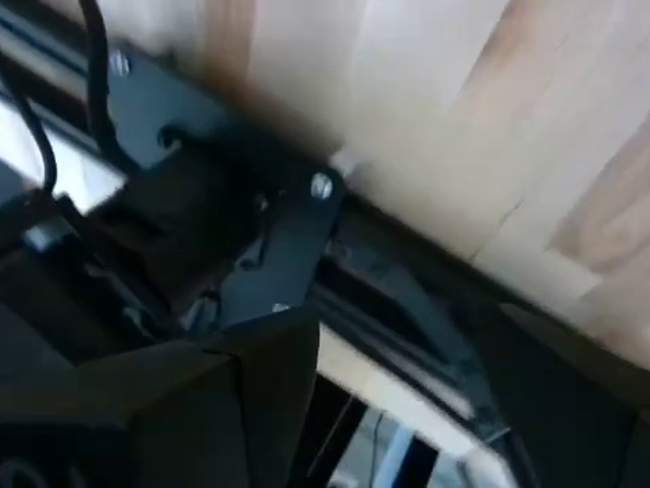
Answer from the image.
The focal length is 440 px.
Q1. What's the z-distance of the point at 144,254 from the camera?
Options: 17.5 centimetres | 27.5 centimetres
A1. 17.5 centimetres

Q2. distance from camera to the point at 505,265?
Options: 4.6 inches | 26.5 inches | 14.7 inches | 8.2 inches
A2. 8.2 inches

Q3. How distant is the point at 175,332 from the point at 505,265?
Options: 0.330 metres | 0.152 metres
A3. 0.152 metres

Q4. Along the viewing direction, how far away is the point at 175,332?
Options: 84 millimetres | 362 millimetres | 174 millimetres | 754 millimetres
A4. 174 millimetres

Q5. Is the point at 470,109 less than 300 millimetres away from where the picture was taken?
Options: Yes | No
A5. Yes

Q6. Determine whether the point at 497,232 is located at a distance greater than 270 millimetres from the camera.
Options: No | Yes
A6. No

